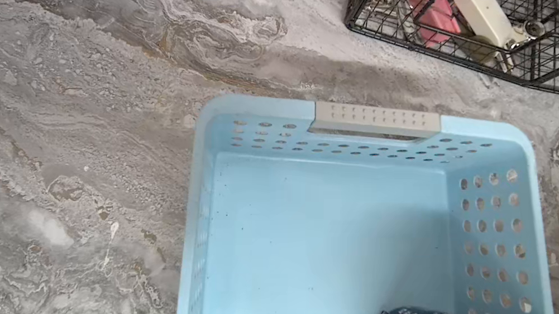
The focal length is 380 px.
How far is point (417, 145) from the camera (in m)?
0.26
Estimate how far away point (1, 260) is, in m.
0.24
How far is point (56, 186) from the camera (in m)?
0.25
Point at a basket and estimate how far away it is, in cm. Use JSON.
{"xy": [356, 211], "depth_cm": 28.9}
